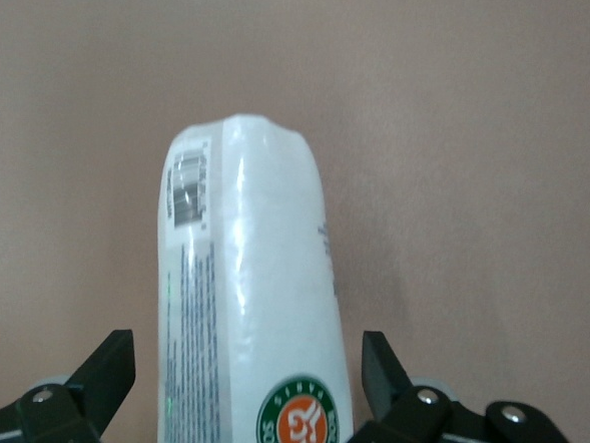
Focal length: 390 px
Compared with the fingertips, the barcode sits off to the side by 2.0 centimeters to the left.
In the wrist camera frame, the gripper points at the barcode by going up.
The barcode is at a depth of 14.5 centimeters.
